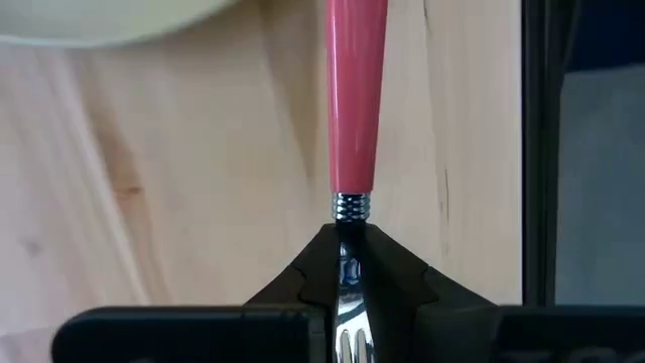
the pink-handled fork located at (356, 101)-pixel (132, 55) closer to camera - the pink-handled fork located at (356, 101)
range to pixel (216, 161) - 17.4 cm
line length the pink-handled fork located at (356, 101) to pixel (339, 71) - 0.9 cm
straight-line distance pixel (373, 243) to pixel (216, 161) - 11.4 cm
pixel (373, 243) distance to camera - 8.9 cm
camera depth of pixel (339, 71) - 8.4 cm
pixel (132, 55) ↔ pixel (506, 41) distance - 19.0 cm
